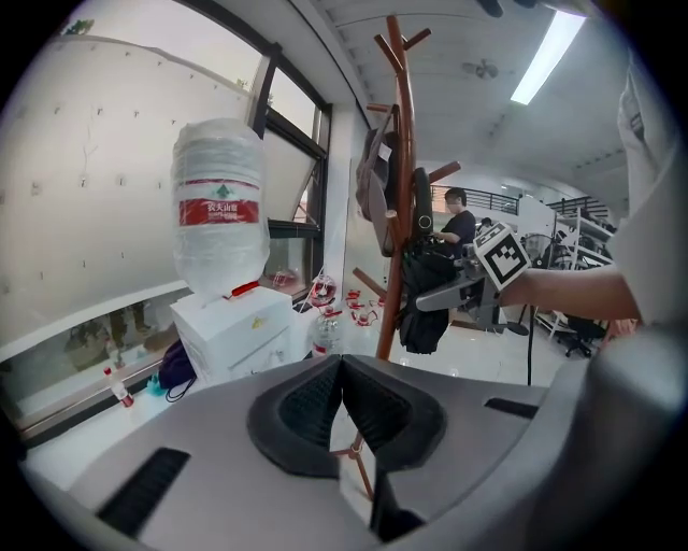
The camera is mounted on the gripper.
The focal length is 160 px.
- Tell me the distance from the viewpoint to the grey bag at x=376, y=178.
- Approx. 233 millimetres
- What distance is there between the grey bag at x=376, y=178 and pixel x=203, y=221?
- Approx. 354 millimetres
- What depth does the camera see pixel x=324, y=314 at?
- Approx. 1135 millimetres
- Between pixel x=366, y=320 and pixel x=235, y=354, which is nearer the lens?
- Pixel x=235, y=354
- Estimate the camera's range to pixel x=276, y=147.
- Approx. 1016 millimetres
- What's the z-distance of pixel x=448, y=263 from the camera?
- Approx. 233 millimetres
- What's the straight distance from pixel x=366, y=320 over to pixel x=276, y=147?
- Approx. 1445 millimetres
